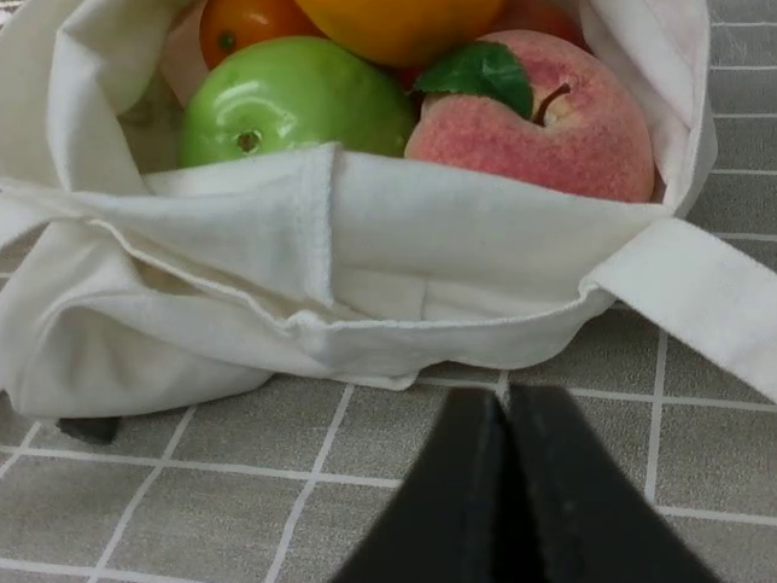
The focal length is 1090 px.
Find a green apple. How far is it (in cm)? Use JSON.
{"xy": [294, 95], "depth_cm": 30.8}
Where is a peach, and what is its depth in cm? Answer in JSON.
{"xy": [578, 150], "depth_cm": 30.4}
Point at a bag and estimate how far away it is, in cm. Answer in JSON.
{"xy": [209, 277], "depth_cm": 29.1}
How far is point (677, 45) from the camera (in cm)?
32.5
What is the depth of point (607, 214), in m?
0.28
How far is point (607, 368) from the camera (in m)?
0.31
